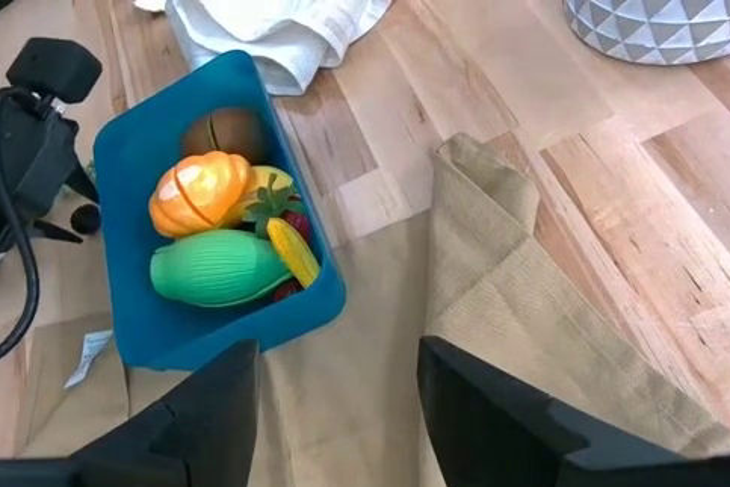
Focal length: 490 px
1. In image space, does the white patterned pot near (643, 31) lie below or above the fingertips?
In the photo, the white patterned pot near (643, 31) is above the fingertips.
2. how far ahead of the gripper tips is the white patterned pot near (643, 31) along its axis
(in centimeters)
19.5 centimeters along the approach axis.
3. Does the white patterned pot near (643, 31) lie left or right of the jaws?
Hmm, right.
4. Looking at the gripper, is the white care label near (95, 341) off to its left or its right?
Left, I think.
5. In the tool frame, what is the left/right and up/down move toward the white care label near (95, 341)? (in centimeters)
It's 15.9 centimeters left and 11.7 centimeters down.
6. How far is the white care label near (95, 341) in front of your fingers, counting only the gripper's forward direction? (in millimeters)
I'd say 222 millimeters.
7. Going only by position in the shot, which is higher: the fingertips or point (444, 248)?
Point (444, 248) is higher in the shot.
